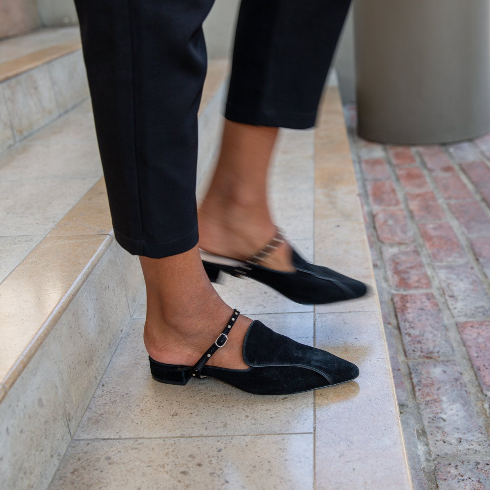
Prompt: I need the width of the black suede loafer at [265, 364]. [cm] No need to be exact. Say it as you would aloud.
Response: eight centimetres

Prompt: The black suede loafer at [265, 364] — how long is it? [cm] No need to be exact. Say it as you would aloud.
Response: twenty-six centimetres

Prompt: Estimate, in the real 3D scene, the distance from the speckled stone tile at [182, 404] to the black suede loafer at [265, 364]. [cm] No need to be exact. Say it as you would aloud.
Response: twelve centimetres

